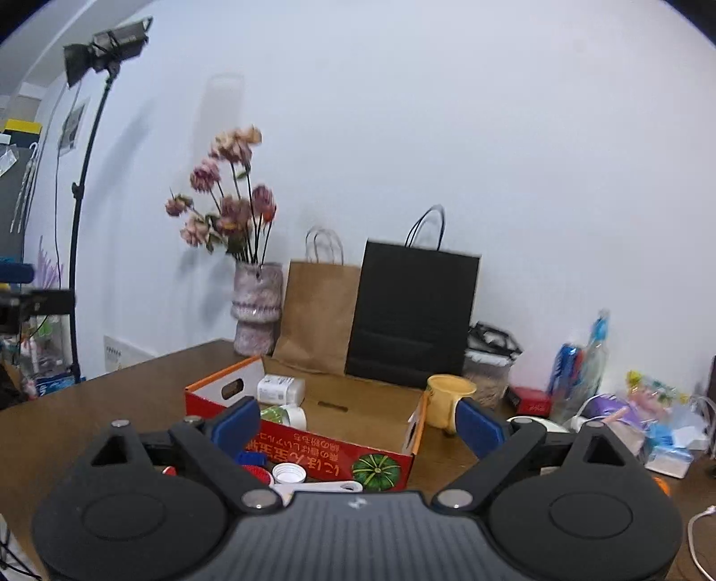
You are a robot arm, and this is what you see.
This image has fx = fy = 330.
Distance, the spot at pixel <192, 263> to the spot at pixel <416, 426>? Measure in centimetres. 89.9 centimetres
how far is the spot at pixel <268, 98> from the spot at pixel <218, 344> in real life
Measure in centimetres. 78.0 centimetres
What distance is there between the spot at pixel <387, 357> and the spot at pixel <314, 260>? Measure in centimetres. 33.1 centimetres
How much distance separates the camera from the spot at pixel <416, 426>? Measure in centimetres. 46.5 centimetres
